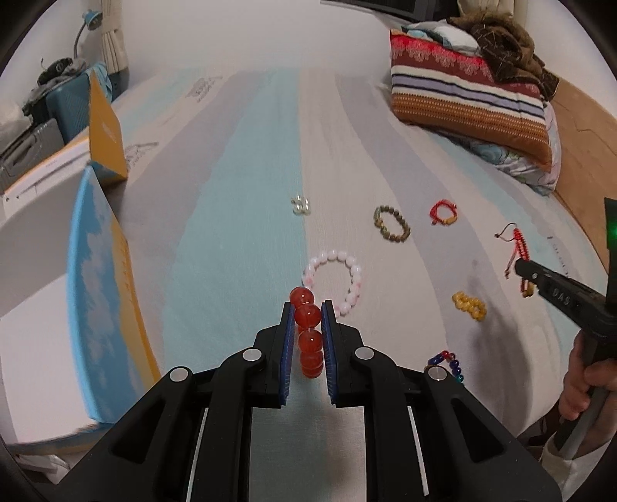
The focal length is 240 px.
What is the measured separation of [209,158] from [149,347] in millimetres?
337

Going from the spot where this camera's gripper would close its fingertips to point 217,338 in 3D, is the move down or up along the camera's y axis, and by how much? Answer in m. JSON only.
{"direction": "down", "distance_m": 0.042}

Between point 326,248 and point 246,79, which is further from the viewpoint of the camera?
point 246,79

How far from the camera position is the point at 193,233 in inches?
10.39

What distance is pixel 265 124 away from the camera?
50.8 cm

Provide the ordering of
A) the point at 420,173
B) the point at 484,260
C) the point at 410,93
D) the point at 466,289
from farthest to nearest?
the point at 410,93
the point at 420,173
the point at 484,260
the point at 466,289

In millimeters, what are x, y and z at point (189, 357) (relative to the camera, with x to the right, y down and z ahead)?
(-106, 94, 181)

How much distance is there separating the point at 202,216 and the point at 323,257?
164 mm

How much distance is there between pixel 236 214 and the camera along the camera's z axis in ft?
0.96

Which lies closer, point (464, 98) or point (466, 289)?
point (466, 289)

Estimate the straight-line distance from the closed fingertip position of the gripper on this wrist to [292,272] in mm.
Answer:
120

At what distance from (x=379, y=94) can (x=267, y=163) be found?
2.506 feet

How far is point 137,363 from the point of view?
130 mm

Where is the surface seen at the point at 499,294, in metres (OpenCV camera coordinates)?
(0.285, 0.061, 0.263)

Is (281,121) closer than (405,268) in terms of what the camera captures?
No

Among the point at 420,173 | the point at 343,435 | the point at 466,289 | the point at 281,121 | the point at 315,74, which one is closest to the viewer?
the point at 343,435

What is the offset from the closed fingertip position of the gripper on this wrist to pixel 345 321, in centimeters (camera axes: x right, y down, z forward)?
(3.8, 3.1, 9.1)

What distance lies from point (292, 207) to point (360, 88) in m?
0.85

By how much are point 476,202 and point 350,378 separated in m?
0.52

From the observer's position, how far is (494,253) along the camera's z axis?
1.031 feet

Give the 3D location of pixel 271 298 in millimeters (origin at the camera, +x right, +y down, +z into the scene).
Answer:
(-35, 43, 227)

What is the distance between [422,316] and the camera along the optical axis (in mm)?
234

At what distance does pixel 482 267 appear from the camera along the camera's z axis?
0.29 m

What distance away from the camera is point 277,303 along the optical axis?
22.5cm

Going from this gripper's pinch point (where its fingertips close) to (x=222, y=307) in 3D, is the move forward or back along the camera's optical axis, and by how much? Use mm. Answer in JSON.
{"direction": "forward", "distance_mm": 84}

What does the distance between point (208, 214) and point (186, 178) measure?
11.0 centimetres

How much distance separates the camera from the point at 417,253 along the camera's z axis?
28.8cm
